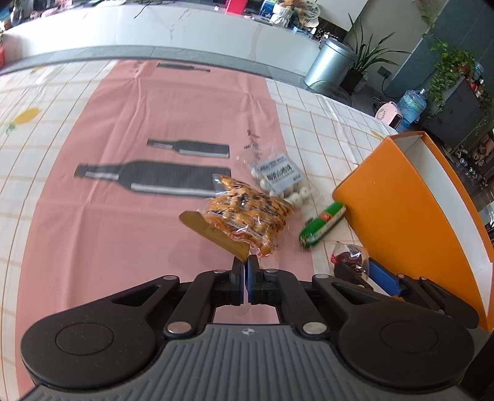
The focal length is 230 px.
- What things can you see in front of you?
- I can see several small packaged items, an orange box, a table covering with bottle shapes on it, and some plants and a bin in the background.
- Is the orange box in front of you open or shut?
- The orange box is open.
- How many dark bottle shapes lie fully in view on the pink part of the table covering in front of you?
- There are three dark bottle shapes on the pink part.
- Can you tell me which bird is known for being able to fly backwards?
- The hummingbird.
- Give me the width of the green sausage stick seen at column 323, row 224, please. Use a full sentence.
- The span of the green sausage stick seen at column 323, row 224 from edge to edge is 0.8 inches.
